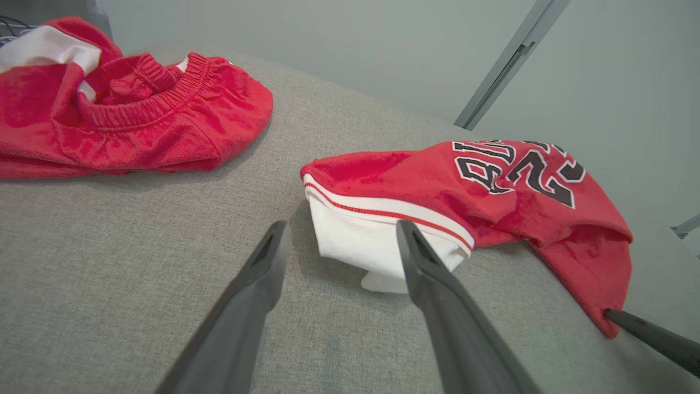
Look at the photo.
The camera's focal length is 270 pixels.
Query: Find how much deeper the point at (491, 100) is than the point at (336, 370) in this image. Answer in cm. Just the number.
Result: 54.5
Query: Find which of the point at (276, 203) and the white hem at (361, 240) lies farther from the camera.
Result: point at (276, 203)
Query: For this image, determine the depth of the point at (555, 356). Answer in cm. Just the number.
Result: 20.4
Query: What's the z-distance of the point at (367, 264) from the camera, in cm? Just the number.
Result: 15.6
Query: Find the depth of the point at (374, 295). Answer in cm. Just the number.
Result: 18.7
Query: At what distance from the camera does the point at (48, 245) appear, in cm? Just the number.
Result: 14.6
